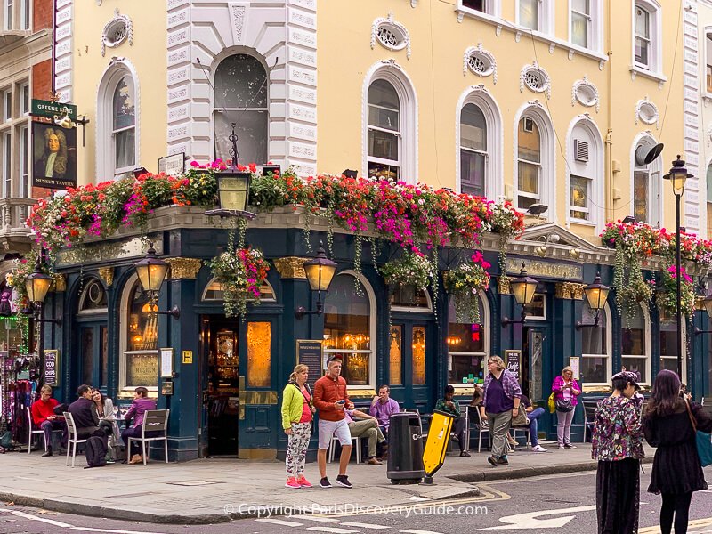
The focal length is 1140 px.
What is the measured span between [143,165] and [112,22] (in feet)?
9.45

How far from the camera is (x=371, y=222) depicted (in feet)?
65.1

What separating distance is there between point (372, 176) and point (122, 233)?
4.53 meters

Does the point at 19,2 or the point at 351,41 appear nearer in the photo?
the point at 351,41

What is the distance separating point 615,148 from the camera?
2598cm

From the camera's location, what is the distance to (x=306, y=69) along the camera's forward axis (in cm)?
1966

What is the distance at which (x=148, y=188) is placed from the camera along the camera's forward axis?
1884 centimetres

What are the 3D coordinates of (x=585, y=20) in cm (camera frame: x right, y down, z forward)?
(518, -558, 2578)

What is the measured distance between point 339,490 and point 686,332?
50.8 ft

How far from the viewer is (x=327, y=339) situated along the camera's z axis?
20156 millimetres

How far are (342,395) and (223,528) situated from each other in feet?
12.3

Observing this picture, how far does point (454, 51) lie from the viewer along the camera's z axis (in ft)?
73.2

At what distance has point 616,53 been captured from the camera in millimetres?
26141

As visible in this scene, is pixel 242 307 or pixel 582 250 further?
pixel 582 250

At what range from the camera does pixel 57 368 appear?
21.9 meters

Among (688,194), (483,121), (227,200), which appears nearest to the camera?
(227,200)

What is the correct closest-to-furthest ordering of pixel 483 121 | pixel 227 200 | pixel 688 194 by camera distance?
pixel 227 200 < pixel 483 121 < pixel 688 194

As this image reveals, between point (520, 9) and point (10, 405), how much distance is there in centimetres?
1311

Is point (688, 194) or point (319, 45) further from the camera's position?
point (688, 194)

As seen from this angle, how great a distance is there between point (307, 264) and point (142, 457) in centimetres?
416

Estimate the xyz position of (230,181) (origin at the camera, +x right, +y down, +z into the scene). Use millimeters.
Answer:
(-1966, -1341, 17812)

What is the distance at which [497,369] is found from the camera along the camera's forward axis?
18359 mm

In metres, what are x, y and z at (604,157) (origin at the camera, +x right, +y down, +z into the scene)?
(5.62, -2.46, 25.77)
